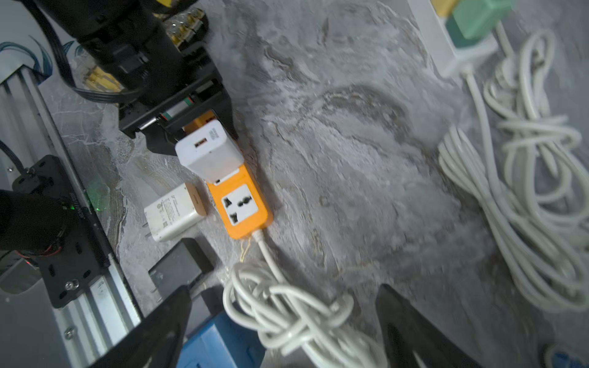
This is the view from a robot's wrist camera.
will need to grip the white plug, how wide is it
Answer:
49 millimeters, roughly.
